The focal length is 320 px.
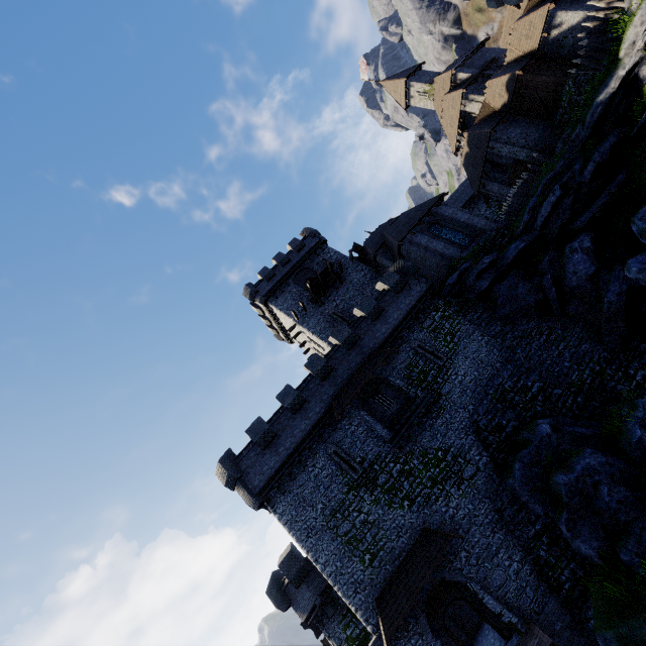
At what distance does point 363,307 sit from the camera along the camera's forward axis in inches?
977

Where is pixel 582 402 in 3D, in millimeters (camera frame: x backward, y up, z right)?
(-18250, -4477, 14686)

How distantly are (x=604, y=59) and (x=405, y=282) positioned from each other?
58.8ft

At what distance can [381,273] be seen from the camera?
34.3m

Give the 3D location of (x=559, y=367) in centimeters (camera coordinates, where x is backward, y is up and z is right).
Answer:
(-1975, -275, 1447)

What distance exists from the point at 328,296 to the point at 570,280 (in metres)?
20.3

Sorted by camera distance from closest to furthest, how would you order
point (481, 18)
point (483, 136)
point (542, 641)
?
1. point (542, 641)
2. point (483, 136)
3. point (481, 18)

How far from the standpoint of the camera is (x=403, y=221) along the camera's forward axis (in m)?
30.4

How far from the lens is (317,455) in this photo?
828 inches

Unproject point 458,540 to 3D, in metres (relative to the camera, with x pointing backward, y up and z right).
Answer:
(-17.23, -11.61, 7.24)

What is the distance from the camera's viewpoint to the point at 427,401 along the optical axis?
68.0ft

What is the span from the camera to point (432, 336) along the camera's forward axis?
23.3 m

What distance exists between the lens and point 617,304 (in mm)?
18531

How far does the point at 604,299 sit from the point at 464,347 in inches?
319

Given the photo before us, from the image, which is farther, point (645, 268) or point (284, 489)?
point (284, 489)

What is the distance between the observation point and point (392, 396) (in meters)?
22.3

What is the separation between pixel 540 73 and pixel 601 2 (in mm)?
7153

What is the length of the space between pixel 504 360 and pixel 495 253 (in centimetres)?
803

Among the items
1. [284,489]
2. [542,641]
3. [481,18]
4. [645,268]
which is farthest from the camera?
[481,18]

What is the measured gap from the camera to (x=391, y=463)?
1981 centimetres

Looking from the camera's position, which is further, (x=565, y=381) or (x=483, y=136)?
(x=483, y=136)

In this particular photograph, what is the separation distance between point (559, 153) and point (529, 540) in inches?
929

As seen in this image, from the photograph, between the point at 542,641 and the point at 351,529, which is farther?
the point at 351,529
